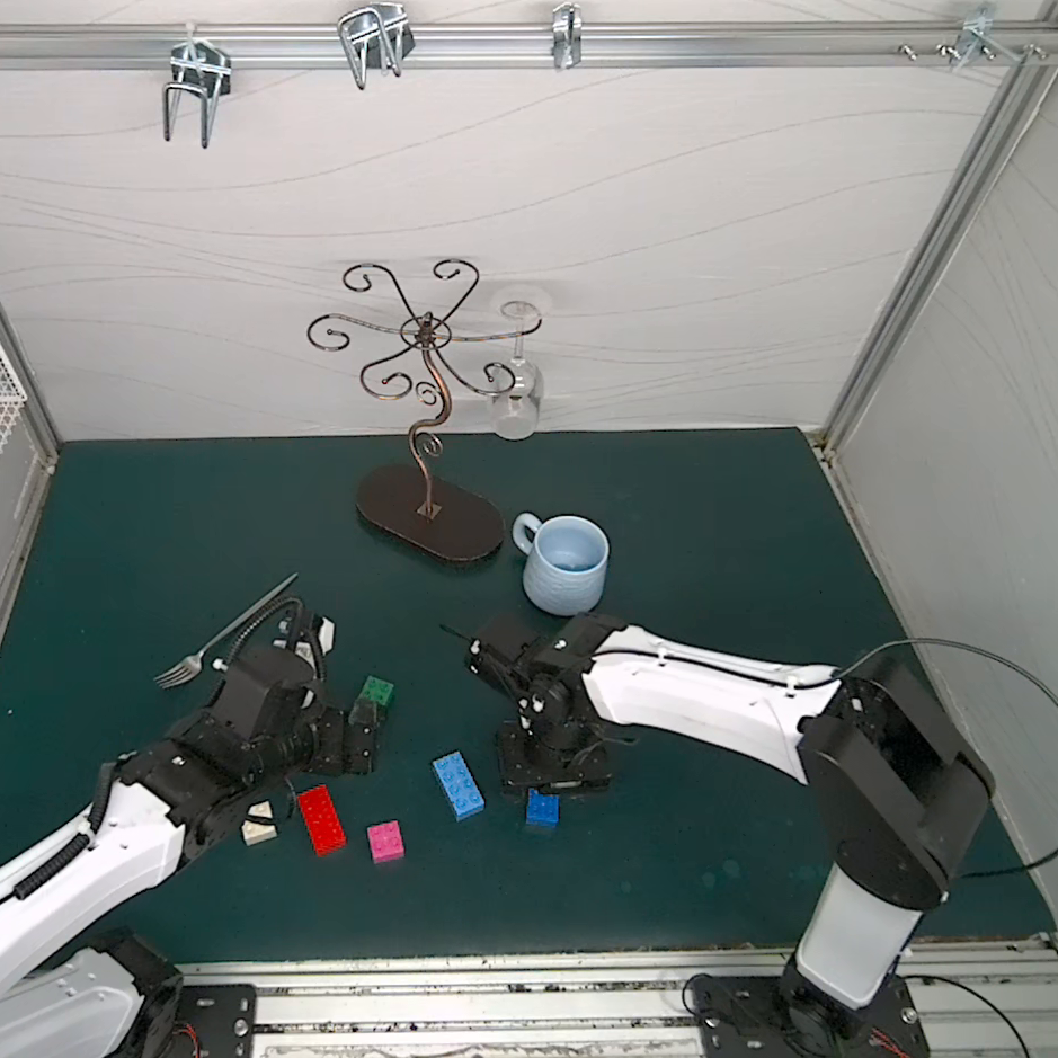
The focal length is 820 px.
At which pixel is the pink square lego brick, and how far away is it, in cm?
(385, 839), 85.0 cm
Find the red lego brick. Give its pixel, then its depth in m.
(328, 835), 0.851 m
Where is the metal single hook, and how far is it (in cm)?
(566, 44), 79.7 cm
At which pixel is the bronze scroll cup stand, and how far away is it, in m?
(416, 513), 1.130 m
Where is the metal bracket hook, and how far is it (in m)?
(978, 36), 0.785 m
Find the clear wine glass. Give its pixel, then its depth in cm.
(516, 398), 100.5 cm
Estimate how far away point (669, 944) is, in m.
0.805
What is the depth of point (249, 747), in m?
0.629
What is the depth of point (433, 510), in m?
1.128
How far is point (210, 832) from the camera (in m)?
0.592
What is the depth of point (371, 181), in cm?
93.9
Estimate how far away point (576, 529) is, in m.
1.059
